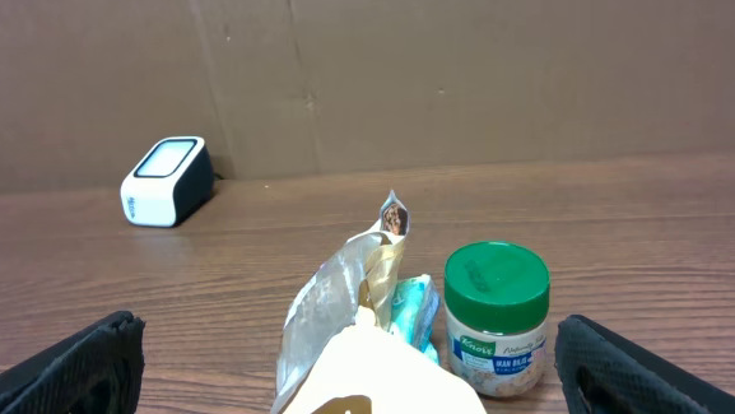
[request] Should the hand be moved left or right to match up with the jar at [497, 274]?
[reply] Right.
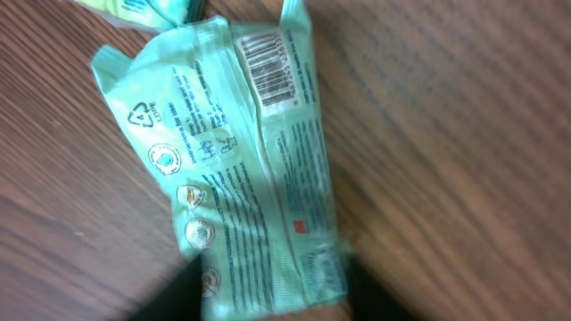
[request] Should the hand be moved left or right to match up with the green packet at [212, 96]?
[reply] Left.
